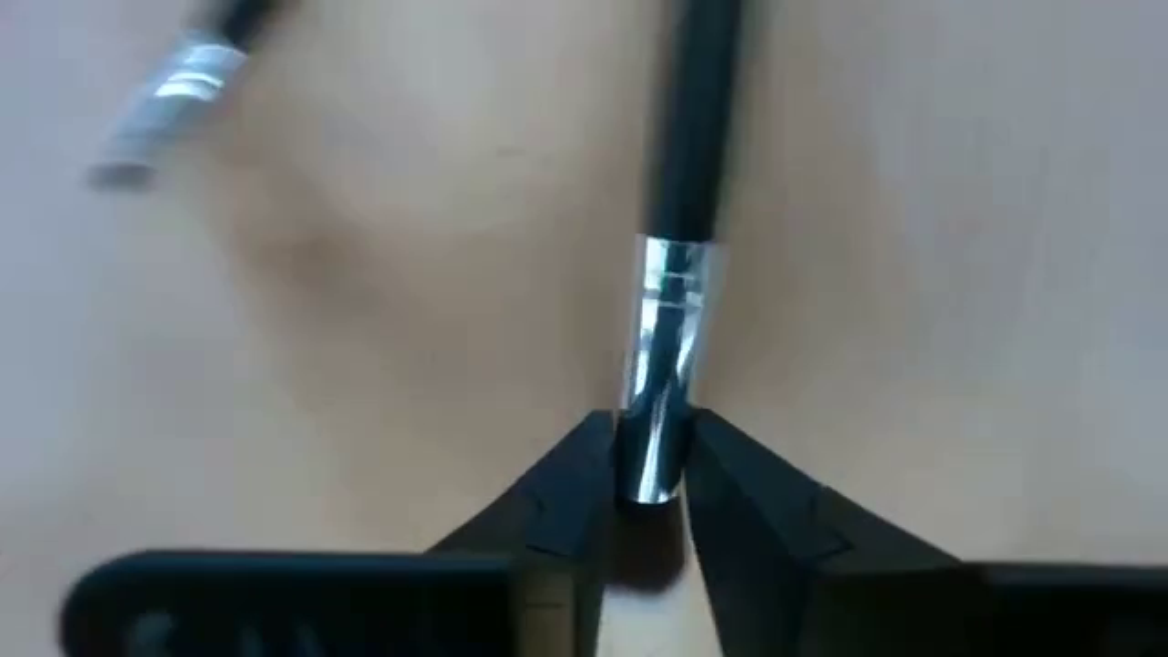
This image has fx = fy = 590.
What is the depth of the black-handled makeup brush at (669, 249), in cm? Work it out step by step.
Physical size ~ 1.3 cm
Opposite edges: (640, 246), (714, 254)
Size in pixels = sqrt((714 - 640)**2 + (254 - 246)**2) = 74 px
Distance from the camera = focal length * physical size / size in pixels = 590 * 1.3 / 74 = 10.4 cm
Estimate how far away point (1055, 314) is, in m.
0.11
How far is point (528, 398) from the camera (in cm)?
13.2
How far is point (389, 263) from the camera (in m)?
0.12
